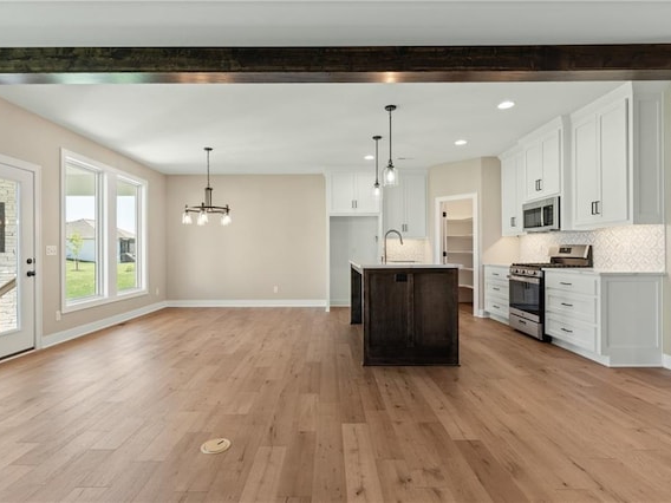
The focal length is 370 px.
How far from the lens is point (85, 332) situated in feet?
17.1

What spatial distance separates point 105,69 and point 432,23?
99.4 inches

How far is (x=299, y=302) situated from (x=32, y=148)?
497cm

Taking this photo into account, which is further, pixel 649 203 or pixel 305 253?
pixel 305 253

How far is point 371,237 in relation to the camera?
7795mm

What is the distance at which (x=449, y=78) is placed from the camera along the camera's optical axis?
10.0 ft

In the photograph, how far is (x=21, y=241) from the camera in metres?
4.17

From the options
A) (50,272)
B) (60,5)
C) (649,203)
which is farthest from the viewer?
(50,272)

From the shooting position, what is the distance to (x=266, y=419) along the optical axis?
2557 millimetres

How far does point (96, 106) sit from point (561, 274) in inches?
220

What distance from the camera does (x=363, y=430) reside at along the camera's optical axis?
7.86 ft

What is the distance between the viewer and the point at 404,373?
3.52m

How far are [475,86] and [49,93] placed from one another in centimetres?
430

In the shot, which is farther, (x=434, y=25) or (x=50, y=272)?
(x=50, y=272)

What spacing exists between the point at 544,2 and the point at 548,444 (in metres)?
2.79

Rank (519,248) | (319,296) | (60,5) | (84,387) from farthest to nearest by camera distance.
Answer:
1. (319,296)
2. (519,248)
3. (84,387)
4. (60,5)

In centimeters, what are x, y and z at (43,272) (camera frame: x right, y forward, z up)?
(-355, 447, -25)

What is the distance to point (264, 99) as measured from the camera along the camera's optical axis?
394 cm

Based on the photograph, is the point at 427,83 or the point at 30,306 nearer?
the point at 427,83

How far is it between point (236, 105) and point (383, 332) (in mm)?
2903

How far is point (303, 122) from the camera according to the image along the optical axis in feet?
15.2

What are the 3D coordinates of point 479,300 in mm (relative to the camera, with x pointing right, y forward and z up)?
(2487, 6526, -852)

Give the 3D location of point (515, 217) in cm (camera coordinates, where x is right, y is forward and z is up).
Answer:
(283, 592, 53)
